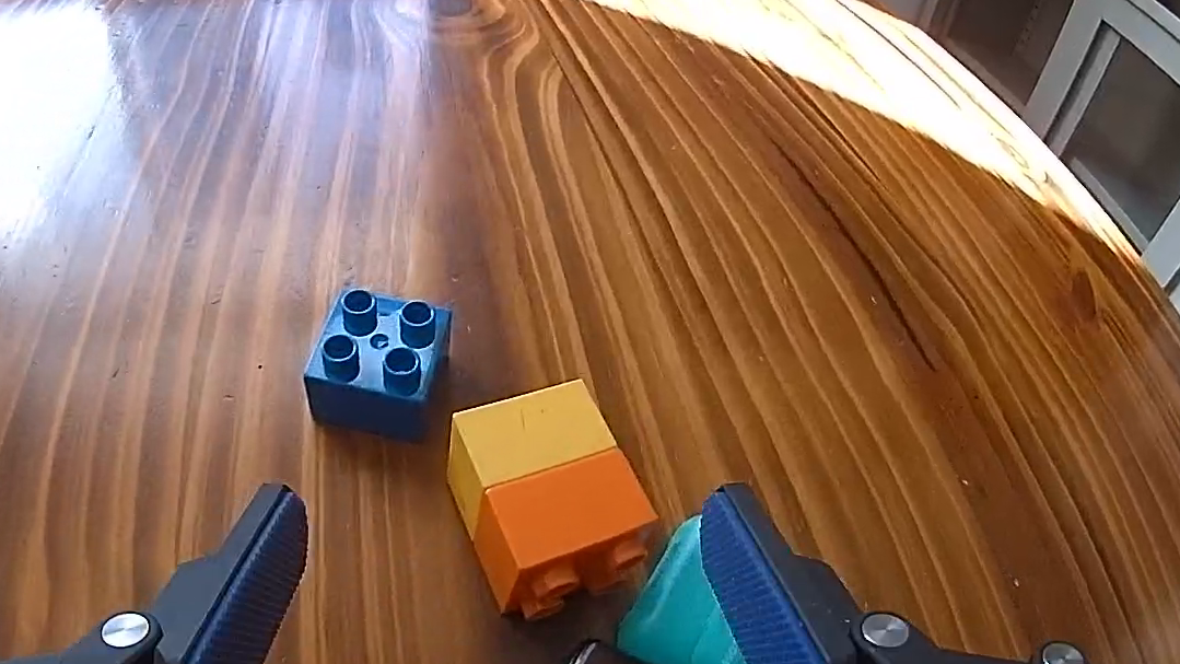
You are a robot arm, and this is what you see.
Tap the orange-yellow block at (x=579, y=522) on its side nearest the blue block at (x=378, y=353). Does it scoot right or left as the camera sees it?
A: right
B: left
Answer: A
Which direction, left or right from the camera's perspective, does the orange-yellow block at (x=579, y=522) travel if someone pushes it directly toward the blue block at (x=378, y=353)?
A: right
B: left
Answer: B
After a quarter turn clockwise of the image, which of the orange-yellow block at (x=579, y=522) or the blue block at (x=378, y=353) lies closer to the right edge?
A: the orange-yellow block
B: the blue block
Answer: B
